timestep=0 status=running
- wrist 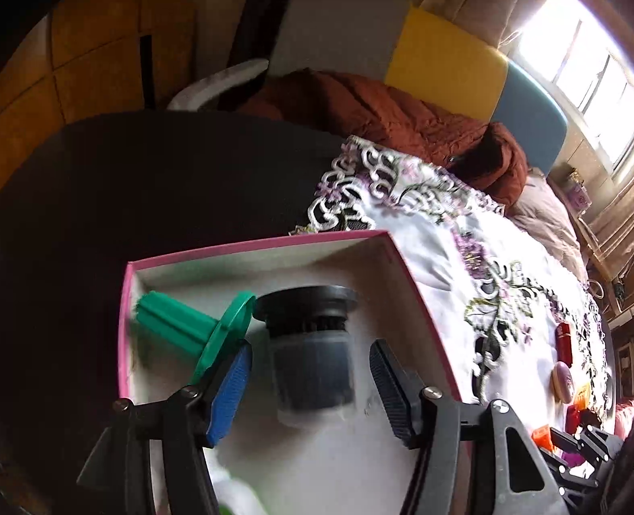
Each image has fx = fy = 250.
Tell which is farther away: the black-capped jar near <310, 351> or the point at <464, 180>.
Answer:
point at <464, 180>
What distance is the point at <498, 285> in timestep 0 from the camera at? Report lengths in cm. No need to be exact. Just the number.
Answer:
23
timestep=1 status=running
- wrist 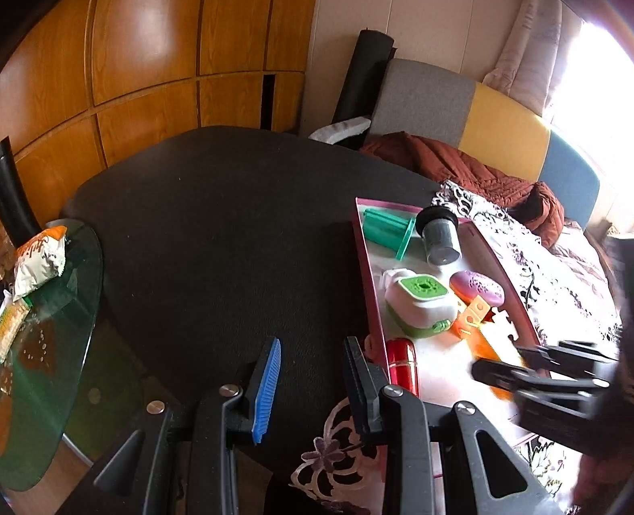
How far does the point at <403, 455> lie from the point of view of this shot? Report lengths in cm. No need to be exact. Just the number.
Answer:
4
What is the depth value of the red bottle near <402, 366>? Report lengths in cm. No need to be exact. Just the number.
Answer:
16
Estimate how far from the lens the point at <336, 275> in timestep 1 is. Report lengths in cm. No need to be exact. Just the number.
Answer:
25
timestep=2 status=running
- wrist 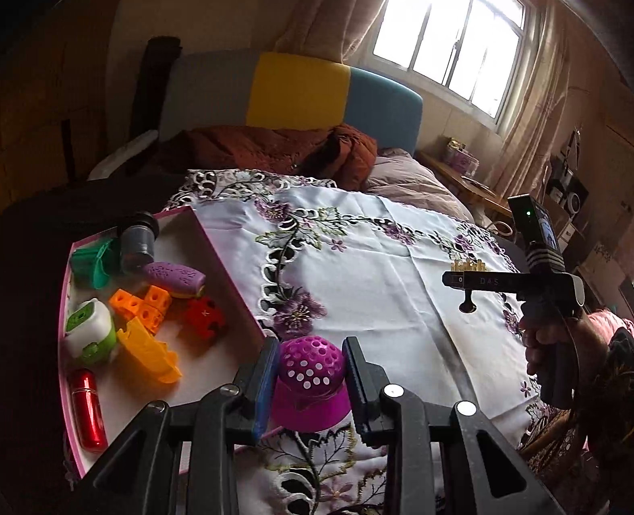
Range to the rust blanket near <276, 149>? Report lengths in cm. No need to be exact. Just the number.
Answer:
73
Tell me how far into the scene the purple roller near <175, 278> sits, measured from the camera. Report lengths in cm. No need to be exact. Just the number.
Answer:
21
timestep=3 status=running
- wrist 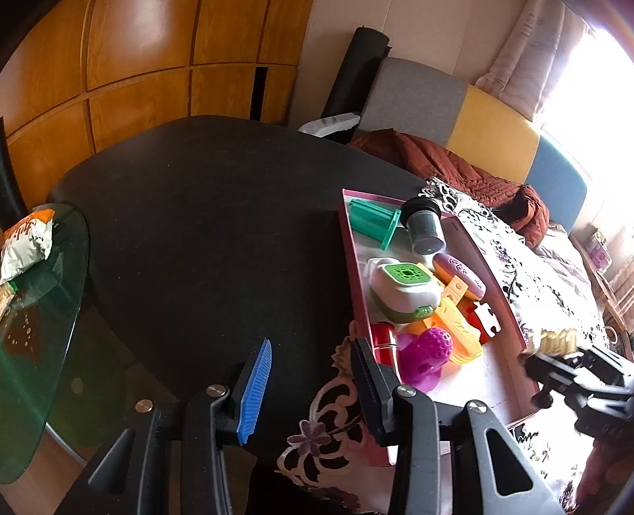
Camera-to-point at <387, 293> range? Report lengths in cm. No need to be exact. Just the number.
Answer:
19
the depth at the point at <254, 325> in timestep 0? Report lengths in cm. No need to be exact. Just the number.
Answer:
15
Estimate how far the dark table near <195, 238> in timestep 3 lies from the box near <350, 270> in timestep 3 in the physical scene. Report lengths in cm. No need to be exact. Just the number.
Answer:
17
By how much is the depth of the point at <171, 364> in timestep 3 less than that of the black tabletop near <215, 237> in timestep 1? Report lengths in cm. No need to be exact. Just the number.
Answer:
12
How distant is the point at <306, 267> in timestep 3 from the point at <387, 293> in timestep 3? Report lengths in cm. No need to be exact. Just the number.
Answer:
9
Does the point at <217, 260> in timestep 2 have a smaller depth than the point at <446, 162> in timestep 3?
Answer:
yes
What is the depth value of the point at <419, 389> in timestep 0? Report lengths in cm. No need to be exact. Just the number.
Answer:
7
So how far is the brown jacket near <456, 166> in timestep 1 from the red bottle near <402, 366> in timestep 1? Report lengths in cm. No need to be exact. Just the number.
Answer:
76
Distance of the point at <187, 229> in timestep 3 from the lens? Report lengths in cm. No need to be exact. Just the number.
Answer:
26
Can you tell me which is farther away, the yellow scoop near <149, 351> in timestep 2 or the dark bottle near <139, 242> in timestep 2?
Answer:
dark bottle
